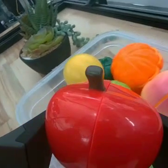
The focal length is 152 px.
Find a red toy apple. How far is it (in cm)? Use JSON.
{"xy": [102, 123], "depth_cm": 5.8}
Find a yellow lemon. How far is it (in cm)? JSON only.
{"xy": [80, 67], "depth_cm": 15.7}
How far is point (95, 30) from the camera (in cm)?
36.1
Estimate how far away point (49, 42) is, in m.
0.262
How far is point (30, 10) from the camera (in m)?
0.280
